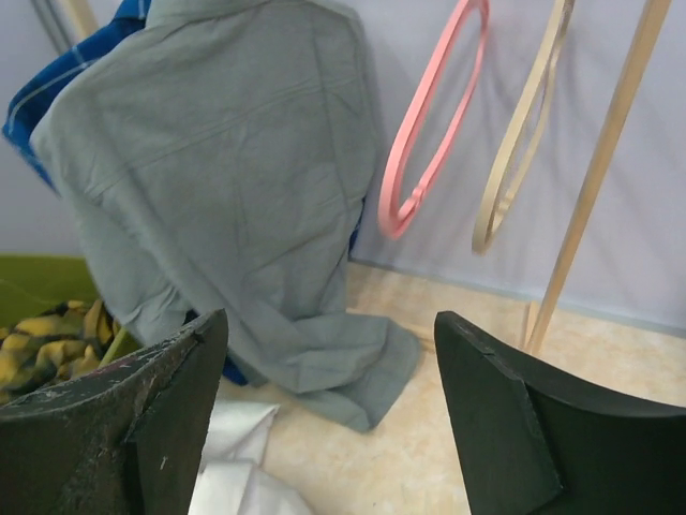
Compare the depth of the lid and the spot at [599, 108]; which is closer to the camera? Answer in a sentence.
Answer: I can't see the lid here.
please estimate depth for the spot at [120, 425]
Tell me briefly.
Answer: 7.4 centimeters.
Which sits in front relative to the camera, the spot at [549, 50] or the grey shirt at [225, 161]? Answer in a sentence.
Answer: The spot at [549, 50] sits closer.
